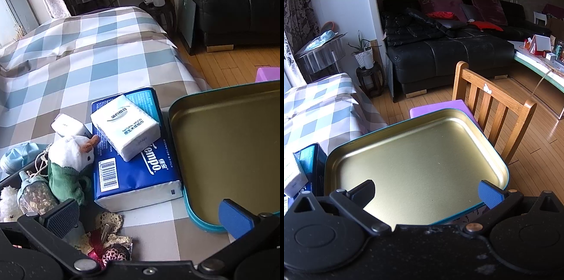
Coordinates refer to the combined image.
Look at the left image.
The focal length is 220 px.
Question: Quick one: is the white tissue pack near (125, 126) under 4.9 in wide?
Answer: yes

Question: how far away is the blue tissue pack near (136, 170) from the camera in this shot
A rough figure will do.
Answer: The blue tissue pack near (136, 170) sits about 23 cm away.

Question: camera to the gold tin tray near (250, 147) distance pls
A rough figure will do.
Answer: I'd say 28 cm.

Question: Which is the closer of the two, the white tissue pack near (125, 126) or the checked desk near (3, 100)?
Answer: It's the white tissue pack.

